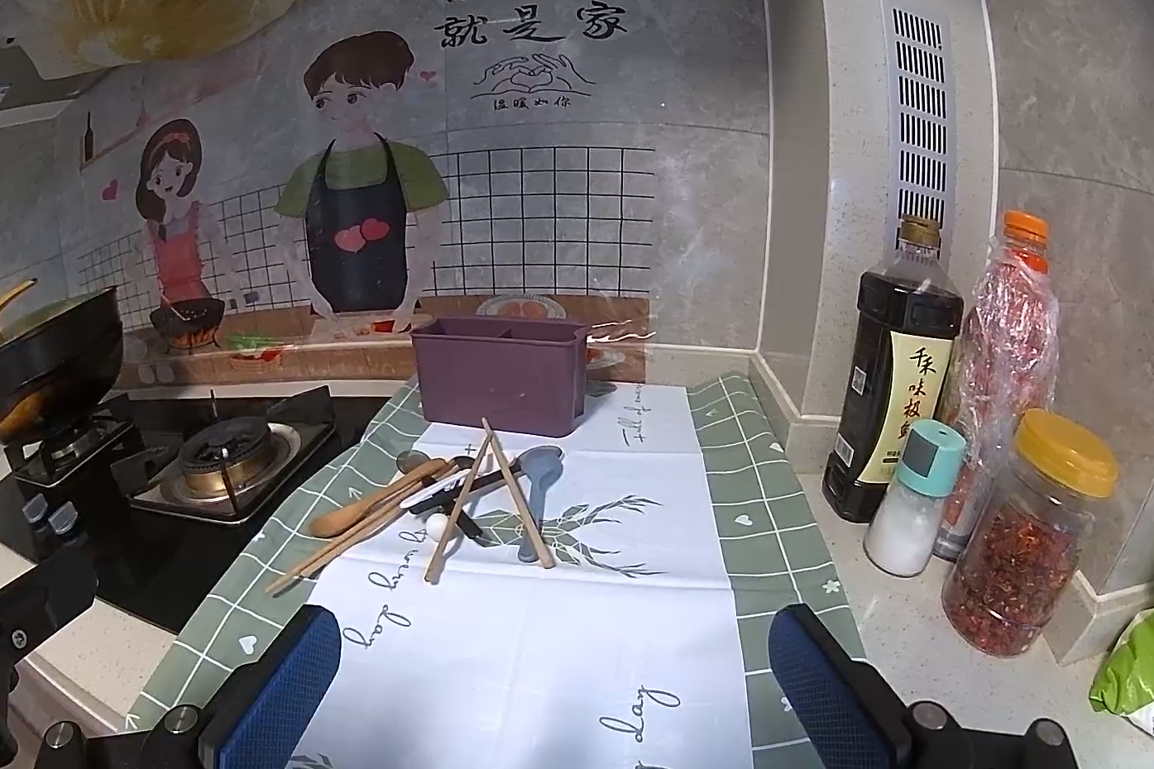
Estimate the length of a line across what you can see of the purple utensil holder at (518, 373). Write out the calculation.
Actual span ≈ 18.6 cm
Edge pixels: (417, 371), (584, 379)
Span in pixels = √((584 − 417)² + (379 − 371)²) = 167 px
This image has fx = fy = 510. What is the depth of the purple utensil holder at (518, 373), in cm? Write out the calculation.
Distance = focal length × actual span ÷ span in pixels = 510 × 18.6 ÷ 167 = 56.8 cm
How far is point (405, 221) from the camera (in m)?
0.601
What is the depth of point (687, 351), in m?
0.632
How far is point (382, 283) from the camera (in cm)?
64.7
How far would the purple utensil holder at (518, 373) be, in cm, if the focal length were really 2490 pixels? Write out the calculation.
Distance = focal length × actual span ÷ span in pixels = 2490 × 18.6 ÷ 167 = 277.3 cm
